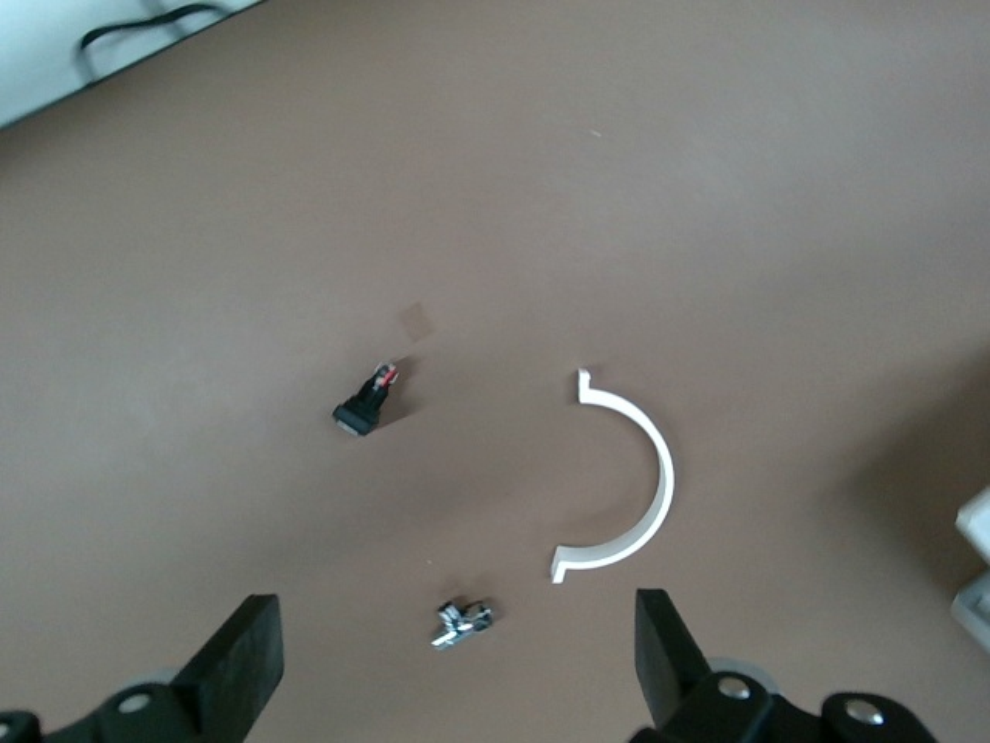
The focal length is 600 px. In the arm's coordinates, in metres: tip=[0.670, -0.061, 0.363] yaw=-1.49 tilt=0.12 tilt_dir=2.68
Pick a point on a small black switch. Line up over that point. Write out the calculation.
Small black switch: pixel (364, 406)
Spot straight below the gripper: (513, 370)
Gap right in the picture ≈ -0.122 m
Gap up in the picture ≈ -0.023 m
Picture right, in the arm's axes = (cos(yaw), sin(yaw)) = (cos(-1.49), sin(-1.49)) = (0.081, -0.997)
Picture up, in the arm's axes = (-sin(yaw), cos(yaw)) = (0.997, 0.081)
Move = gap right · picture right + gap up · picture up = -0.122 · (0.081, -0.997) + (-0.023) · (0.997, 0.081) = (-0.033, 0.120) m
New position = tip + move = (0.670, -0.061) + (-0.033, 0.120) = (0.637, 0.059) m
Distance to move = √((-0.033)² + 0.120²) = 0.124 m
Lined up before moving (within 0.02 m)? 0.124 ≥ 0.02, so no
